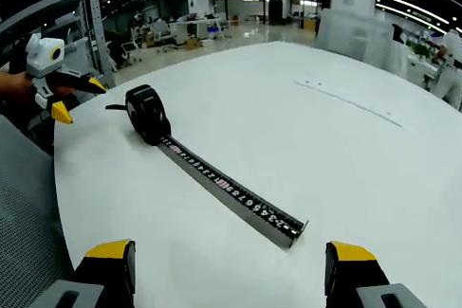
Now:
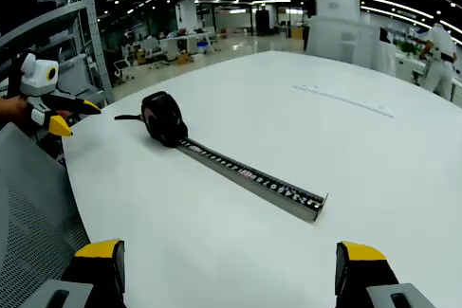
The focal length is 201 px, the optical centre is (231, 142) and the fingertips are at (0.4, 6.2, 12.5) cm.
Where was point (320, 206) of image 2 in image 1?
[298, 232]
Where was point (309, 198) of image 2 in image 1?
[287, 222]
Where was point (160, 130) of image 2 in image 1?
[142, 126]
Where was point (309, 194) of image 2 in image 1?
[288, 217]
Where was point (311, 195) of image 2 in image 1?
[290, 218]
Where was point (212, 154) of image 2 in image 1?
[192, 156]
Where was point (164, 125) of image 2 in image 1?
[146, 121]
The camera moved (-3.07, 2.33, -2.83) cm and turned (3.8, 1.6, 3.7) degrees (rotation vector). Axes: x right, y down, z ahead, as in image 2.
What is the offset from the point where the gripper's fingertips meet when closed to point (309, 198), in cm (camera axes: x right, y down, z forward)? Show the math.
Same point in image 1: (287, 222)
Lens distortion: small
Corrected for the turn = (287, 222) rotated by (-3.8, -1.6, -3.7) degrees = (288, 233)
Parallax in y = 233 − 198 = 35 px
Pixels from centre = 233 − 142 = 91 px
Depth = (focal length × move down − pixels from centre × move ahead) / parallax = (201 × 2.33 − 91 × (-2.83)) / 35 = (468.33 − (-257.53)) / 35 = 725.86 / 35 = 20.7 cm
Right of the camera ≈ 8.7 cm
Down from the camera ≈ 6.2 cm
From the fingertips = (right, down, depth) − fingertips = (8.7, 6.2, 20.7) − (0.4, 6.2, 12.5) = (8.3, 0.0, 8.2) cm
Would the fingertips close on that exact spot? no
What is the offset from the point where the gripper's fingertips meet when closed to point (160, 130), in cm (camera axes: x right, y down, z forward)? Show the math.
Same point in image 1: (142, 126)
Lens distortion: too large to triangulate
Depth ≈ 32.5 cm
Right of the camera ≈ -12.0 cm
Down from the camera ≈ -2.1 cm
From the fingertips = (right, down, depth) − fingertips = (-12.0, -2.1, 32.5) − (0.4, 6.2, 12.5) = (-12.4, -8.3, 20.0) cm
Would the fingertips close on that exact spot? no
